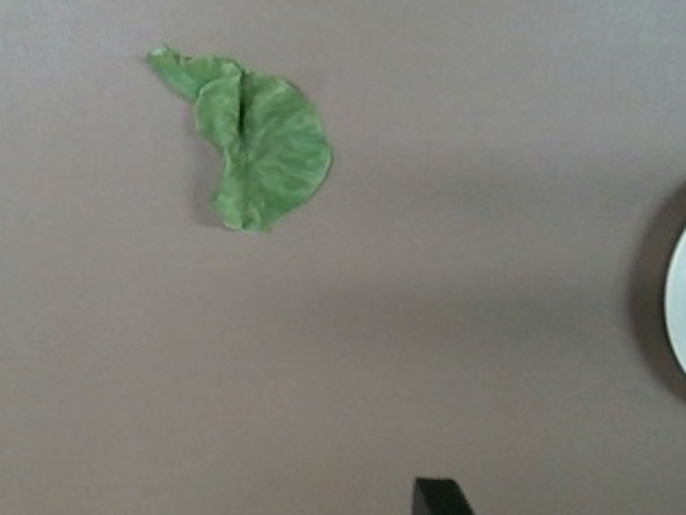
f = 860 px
What depth would a depth sensor at the camera report for pixel (476, 300)?
a) 63.2 cm
b) 34.8 cm
Answer: a) 63.2 cm
Pixel (227, 403) is how far from the camera?
a) 44.4 cm
b) 31.4 cm
c) 62.7 cm
Answer: c) 62.7 cm
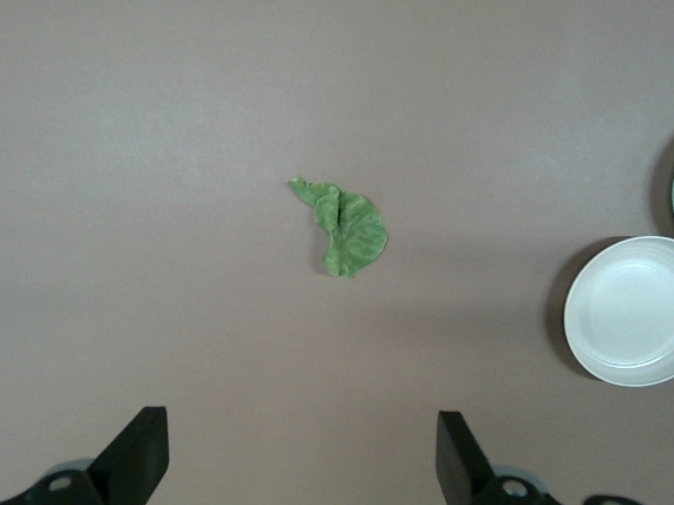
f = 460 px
What depth would a depth sensor at the camera report for pixel (124, 342)?
a) 38.3 cm
b) 61.4 cm
Answer: b) 61.4 cm
Pixel (642, 203) is how far from the camera?
a) 94.4 cm
b) 58.8 cm
c) 36.6 cm
Answer: b) 58.8 cm
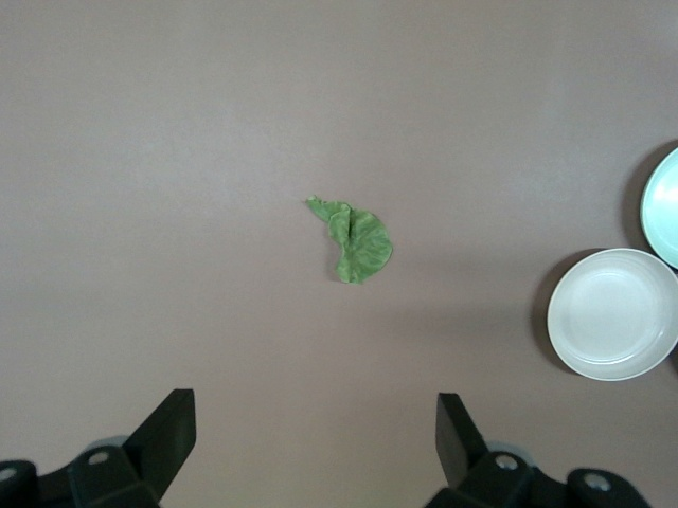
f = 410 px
What depth would a depth sensor at the camera report for pixel (203, 205)?
a) 60.2 cm
b) 129.7 cm
Answer: a) 60.2 cm
Pixel (203, 469) is how far from the camera?
a) 40.8 cm
b) 65.8 cm
Answer: b) 65.8 cm
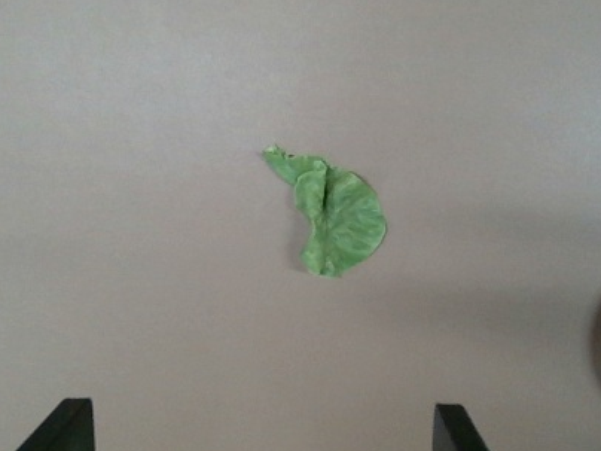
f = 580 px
What depth would a depth sensor at the camera report for pixel (107, 363)?
a) 62.3 cm
b) 130.4 cm
Answer: a) 62.3 cm
Pixel (159, 426) is how far from the camera?
a) 62.9 cm
b) 34.3 cm
c) 18.7 cm
Answer: a) 62.9 cm
